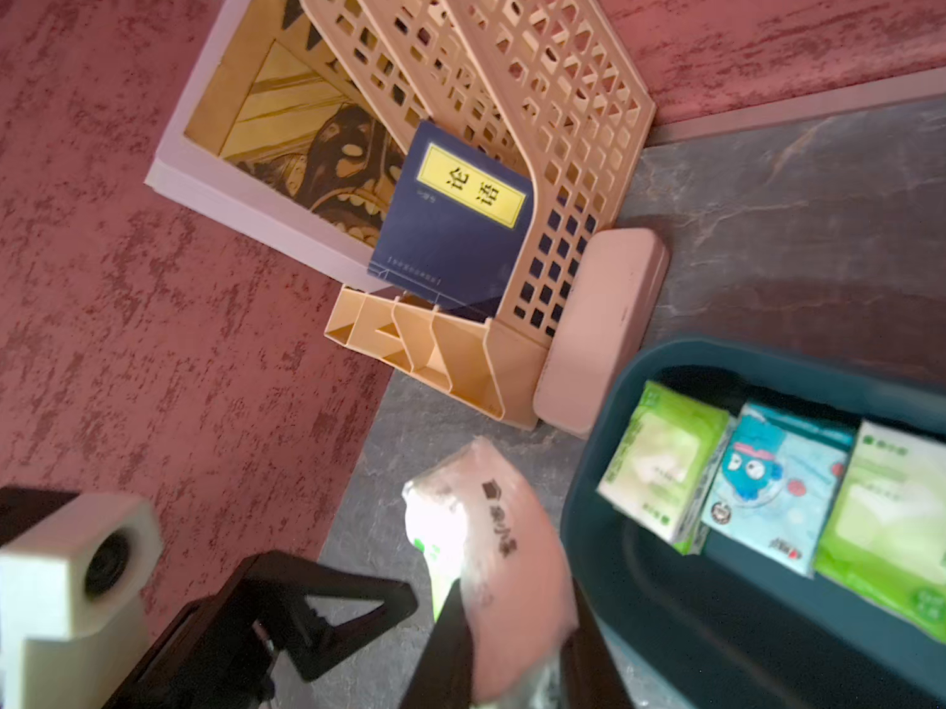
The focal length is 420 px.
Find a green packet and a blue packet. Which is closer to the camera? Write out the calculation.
Green packet: pixel (908, 538), depth ≈ 18.4 cm
Blue packet: pixel (778, 475), depth ≈ 22.3 cm
Compare the depths: 18.4 < 22.3
Closer: green packet
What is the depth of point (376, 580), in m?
0.204
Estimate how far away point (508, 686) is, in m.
0.071
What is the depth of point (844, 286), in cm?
25.8
